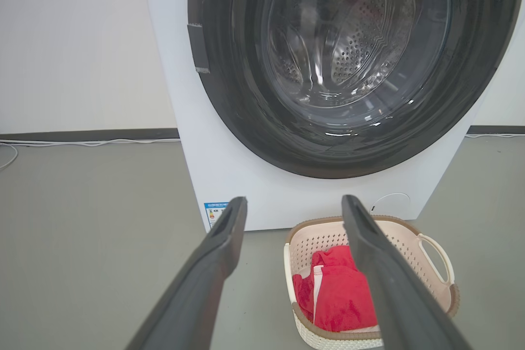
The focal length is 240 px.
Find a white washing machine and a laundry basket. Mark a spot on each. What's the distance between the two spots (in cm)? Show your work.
White washing machine: pixel (327, 88), depth ~ 45.2 cm
Laundry basket: pixel (316, 235), depth ~ 51.5 cm
Gap in the image plane ~ 29.7 cm
Depth gap = 51.5 - 45.2 = 6.3 cm
Distance = sqrt(gap in the image plane**2 + depth gap**2) = sqrt(29.7**2 + 6.3**2) = 30.4 cm
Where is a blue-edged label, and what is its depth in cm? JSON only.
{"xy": [215, 208], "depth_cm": 56.0}
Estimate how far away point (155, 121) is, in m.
0.973
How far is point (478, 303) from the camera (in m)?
0.519
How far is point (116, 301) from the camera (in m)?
0.495
